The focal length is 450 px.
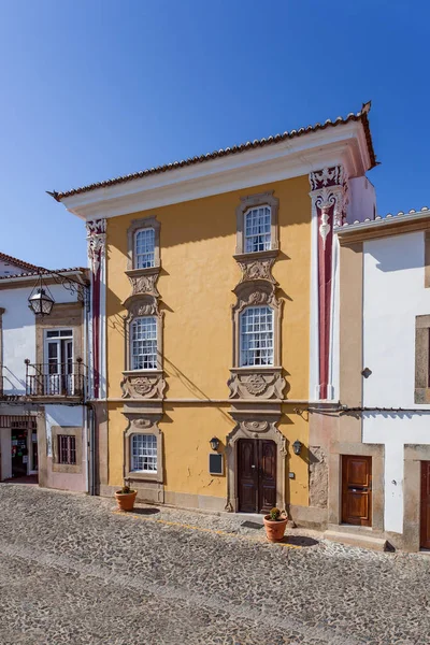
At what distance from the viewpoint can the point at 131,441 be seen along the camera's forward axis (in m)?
14.7

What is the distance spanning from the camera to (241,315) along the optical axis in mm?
13125

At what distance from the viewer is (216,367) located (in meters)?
13.3

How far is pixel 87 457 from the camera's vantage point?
1521 cm

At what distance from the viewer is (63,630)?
739cm

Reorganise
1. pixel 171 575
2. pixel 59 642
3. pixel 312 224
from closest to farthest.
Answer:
pixel 59 642 → pixel 171 575 → pixel 312 224

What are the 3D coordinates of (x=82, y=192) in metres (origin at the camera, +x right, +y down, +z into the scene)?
(-4.49, -4.38, 15.14)

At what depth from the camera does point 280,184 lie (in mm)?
12648

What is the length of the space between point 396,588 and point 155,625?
183 inches

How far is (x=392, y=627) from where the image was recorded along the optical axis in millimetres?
7414

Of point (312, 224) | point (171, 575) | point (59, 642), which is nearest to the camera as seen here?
point (59, 642)

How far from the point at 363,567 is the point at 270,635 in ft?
10.8

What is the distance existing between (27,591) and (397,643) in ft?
22.0

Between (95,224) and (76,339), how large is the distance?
407 cm

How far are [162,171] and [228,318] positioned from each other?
16.3 feet

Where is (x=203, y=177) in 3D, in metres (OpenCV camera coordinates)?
(-0.34, -4.33, 13.41)

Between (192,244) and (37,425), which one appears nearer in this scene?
(192,244)

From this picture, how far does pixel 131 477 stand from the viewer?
14422 millimetres

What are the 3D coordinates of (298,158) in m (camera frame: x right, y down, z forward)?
(2.27, -4.48, 12.22)

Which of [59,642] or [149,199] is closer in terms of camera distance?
[59,642]

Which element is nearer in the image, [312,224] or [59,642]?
[59,642]

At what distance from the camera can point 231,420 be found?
1300 centimetres

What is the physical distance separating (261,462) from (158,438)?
3410mm
